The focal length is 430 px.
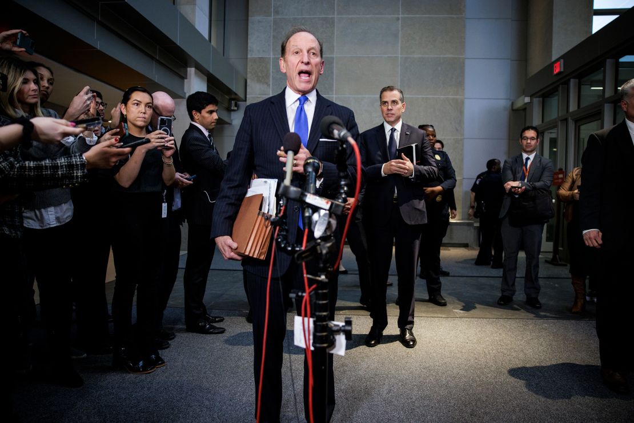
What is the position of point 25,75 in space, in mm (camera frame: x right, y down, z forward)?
(-1382, -644, 2047)

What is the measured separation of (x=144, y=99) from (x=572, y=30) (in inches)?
319

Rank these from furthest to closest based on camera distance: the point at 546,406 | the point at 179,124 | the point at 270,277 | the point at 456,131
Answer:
the point at 456,131 > the point at 179,124 > the point at 546,406 > the point at 270,277

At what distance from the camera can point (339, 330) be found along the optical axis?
131 centimetres

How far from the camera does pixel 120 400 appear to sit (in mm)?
2205

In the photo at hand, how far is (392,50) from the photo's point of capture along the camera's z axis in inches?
358

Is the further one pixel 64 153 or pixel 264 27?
pixel 264 27

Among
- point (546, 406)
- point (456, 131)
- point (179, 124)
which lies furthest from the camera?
point (456, 131)

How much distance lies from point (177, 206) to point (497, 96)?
8089mm

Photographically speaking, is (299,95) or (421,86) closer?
(299,95)

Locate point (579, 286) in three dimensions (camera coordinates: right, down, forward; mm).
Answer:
(2406, 688, 3949)

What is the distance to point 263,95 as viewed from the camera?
9258 mm

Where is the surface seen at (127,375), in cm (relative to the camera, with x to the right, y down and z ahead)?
(-112, 96, 253)

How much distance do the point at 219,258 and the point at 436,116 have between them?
17.5ft

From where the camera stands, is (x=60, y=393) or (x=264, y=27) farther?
(x=264, y=27)

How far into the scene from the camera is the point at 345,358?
2805 millimetres

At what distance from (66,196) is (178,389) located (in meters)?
1.29

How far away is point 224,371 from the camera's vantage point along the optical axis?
8.50 ft

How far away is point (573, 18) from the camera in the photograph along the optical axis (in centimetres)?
774

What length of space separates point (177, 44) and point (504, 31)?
6.85 meters

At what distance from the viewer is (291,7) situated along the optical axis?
29.9 ft

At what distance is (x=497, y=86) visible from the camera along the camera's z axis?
362 inches

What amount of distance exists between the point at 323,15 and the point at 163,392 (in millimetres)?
8565
